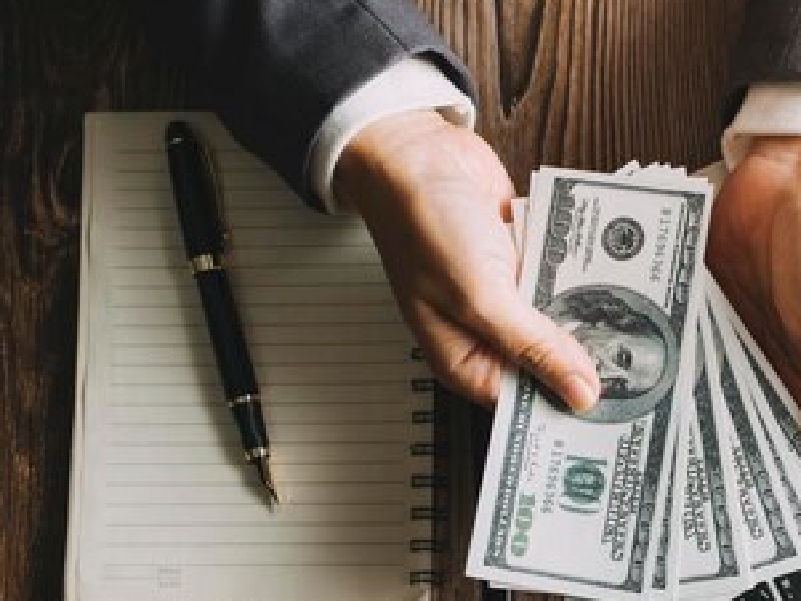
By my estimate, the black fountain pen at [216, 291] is 0.913 m from the camera.
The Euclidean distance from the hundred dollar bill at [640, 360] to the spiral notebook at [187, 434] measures 0.178 m.
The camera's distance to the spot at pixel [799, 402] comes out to 0.904 m.
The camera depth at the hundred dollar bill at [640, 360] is 0.887 m.
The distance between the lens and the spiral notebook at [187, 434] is 0.916 m.
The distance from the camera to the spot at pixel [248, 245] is 0.928 m.
